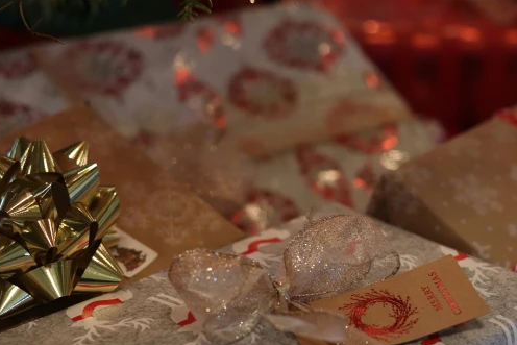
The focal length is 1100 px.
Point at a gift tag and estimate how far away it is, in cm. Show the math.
Position in the image: (404, 306)
Edges: (298, 338), (475, 290)
Size in pixels = sqrt((475 - 298)**2 + (338 - 290)**2) = 183 px
True size ~ 8.3 cm
Depth = focal length * true size / size in pixels = 1100 * 8.3 / 183 = 49.9 cm
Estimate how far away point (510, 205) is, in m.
0.598
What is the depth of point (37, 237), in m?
0.500
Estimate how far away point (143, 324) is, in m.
0.491
